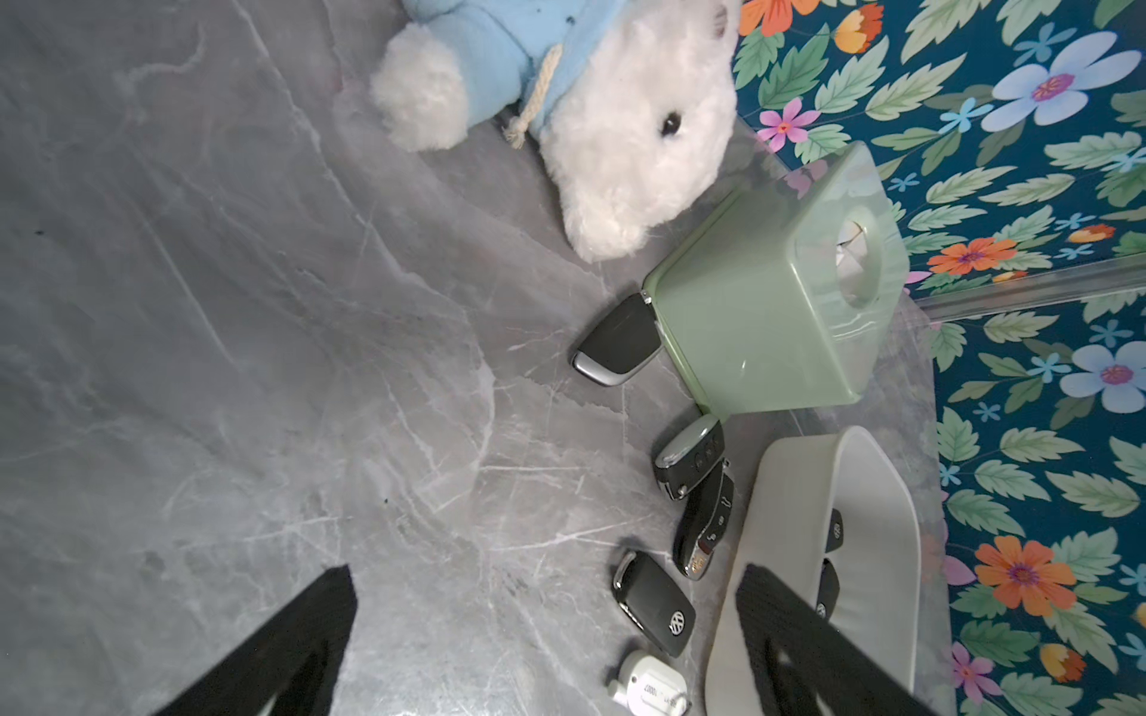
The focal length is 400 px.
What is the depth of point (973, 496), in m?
0.595
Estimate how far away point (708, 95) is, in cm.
19.5
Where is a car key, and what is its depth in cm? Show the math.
Pixel: (650, 598)
Edge pixels: (633, 621), (675, 583)
Size in pixels = sqrt((675 - 633)^2 + (621 - 583)^2) = 57 px
Physical size ≈ 3.4 cm
Distance = focal length * physical size / size in pixels = 400 * 3.4 / 57 = 23.9 cm
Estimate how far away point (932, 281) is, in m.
0.637
